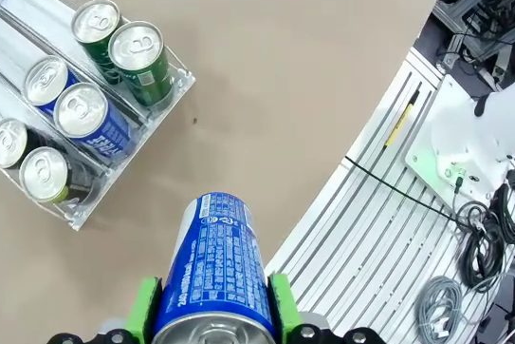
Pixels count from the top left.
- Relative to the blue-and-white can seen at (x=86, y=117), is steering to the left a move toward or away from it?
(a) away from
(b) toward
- (b)
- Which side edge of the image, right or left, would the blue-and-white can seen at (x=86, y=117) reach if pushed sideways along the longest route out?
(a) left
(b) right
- (b)
